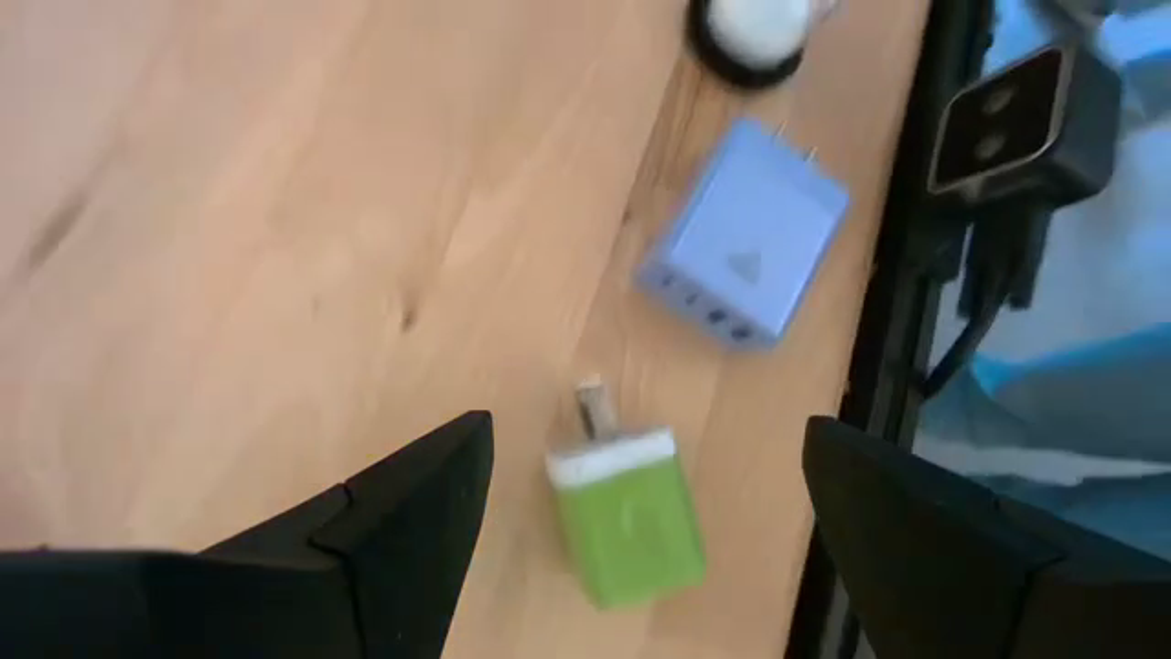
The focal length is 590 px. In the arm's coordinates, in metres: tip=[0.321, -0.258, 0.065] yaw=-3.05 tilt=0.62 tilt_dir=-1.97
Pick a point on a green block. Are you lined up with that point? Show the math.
Green block: pixel (624, 496)
Where the gripper would land, going straight down: (569, 441)
Offset right in the picture ≈ 0.010 m
Offset up in the picture ≈ -0.014 m
Picture right, in the arm's axes = (cos(yaw), sin(yaw)) = (cos(-3.05), sin(-3.05)) = (-0.996, -0.091)
Picture up, in the arm's axes = (-sin(yaw), cos(yaw)) = (0.091, -0.996)
Move = offset right × picture right + offset up × picture up = 0.010 × (-0.996, -0.091) + (-0.014) × (0.091, -0.996) = (-0.011, 0.013) m
Goal = tip + move = (0.321, -0.258) + (-0.011, 0.013) = (0.310, -0.245) m
Length of the move = √((-0.011)² + 0.013²) = 0.017 m
Lined up (within 0.02 m)? 0.017 < 0.02, so yes
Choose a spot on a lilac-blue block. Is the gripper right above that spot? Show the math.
Lilac-blue block: pixel (729, 268)
Where the gripper would land, going straight down: (569, 441)
Offset right in the picture ≈ 0.044 m
Offset up in the picture ≈ 0.048 m
Picture right, in the arm's axes = (cos(yaw), sin(yaw)) = (cos(-3.05), sin(-3.05)) = (-0.996, -0.091)
Picture up, in the arm's axes = (-sin(yaw), cos(yaw)) = (0.091, -0.996)
Move = offset right × picture right + offset up × picture up = 0.044 × (-0.996, -0.091) + 0.048 × (0.091, -0.996) = (-0.039, -0.052) m
Goal = tip + move = (0.321, -0.258) + (-0.039, -0.052) = (0.282, -0.310) m
Length of the move = √((-0.039)² + (-0.052)²) = 0.065 m
Lined up (within 0.02 m)? 0.065 ≥ 0.02, so no
